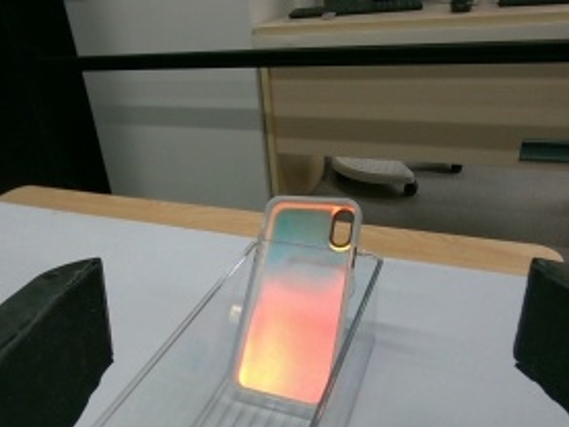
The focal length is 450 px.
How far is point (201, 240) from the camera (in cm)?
50.1
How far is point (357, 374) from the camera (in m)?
0.285
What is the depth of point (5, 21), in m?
1.339
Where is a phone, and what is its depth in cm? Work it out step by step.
Position in the image: (295, 308)
Edges: (278, 396), (314, 199)
Apparent size = √((314 - 278)² + (396 - 199)²) = 200 px
True size ≈ 14.3 cm
Distance from the camera = focal length · true size / apparent size = 450 · 14.3 / 200 = 32.2 cm
